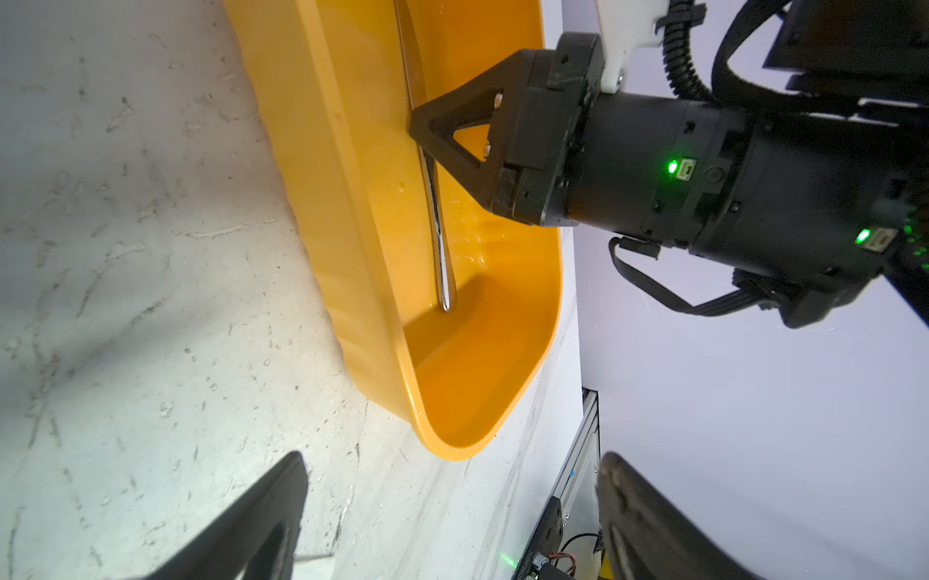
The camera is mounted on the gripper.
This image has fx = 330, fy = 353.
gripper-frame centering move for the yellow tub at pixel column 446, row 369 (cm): 0.4 left, 5.4 down
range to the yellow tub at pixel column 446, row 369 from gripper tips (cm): 11.9
